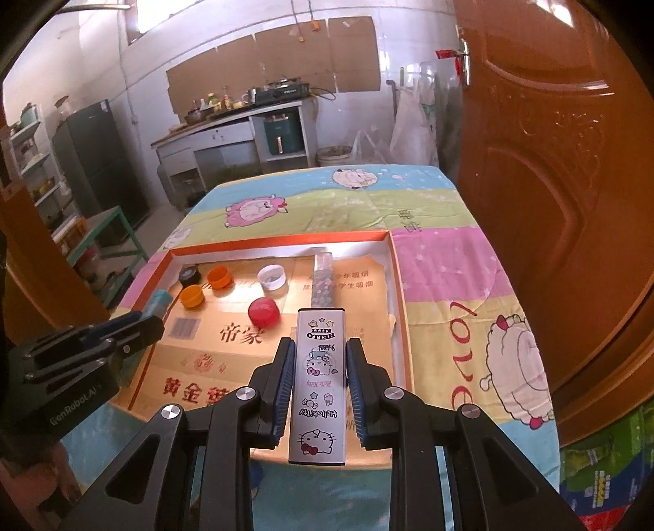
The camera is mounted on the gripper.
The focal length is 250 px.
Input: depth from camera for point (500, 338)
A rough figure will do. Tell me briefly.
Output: It's 7 inches away.
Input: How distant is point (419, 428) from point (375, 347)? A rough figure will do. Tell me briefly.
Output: 6 inches
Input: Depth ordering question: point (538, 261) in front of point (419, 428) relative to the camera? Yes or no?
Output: No
